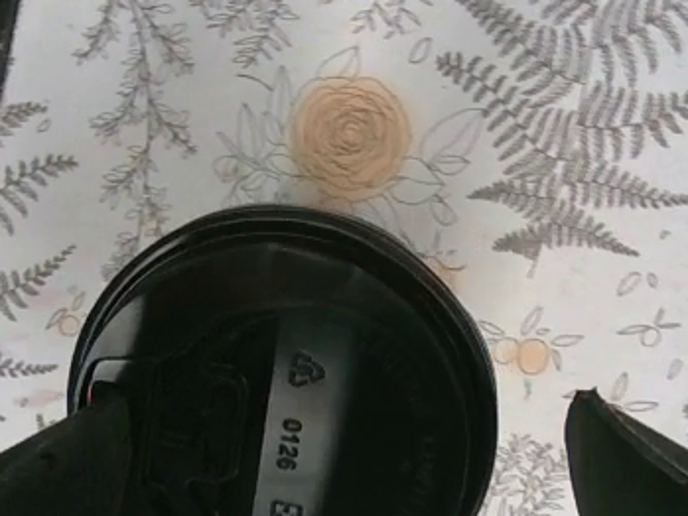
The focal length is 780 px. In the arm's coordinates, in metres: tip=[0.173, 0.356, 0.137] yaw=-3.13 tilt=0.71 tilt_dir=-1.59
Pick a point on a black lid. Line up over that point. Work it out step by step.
Black lid: at (308, 381)
Going straight down, the gripper lands at: (348, 415)
Error right in the picture ≈ -0.007 m
Error up in the picture ≈ 0.007 m
Picture right, in the arm's axes = (cos(yaw), sin(yaw)) = (cos(-3.13), sin(-3.13)) = (-1.000, -0.012)
Picture up, in the arm's axes = (-sin(yaw), cos(yaw)) = (0.012, -1.000)
Move = error right · picture right + error up · picture up = -0.007 · (-1.000, -0.012) + 0.007 · (0.012, -1.000) = (0.007, -0.007) m
Goal = tip + move = (0.173, 0.356) + (0.007, -0.007) = (0.180, 0.349) m
Length of the move = √(0.007² + (-0.007)²) = 0.010 m
Lined up already (within 0.02 m)? 0.010 < 0.02, so yes
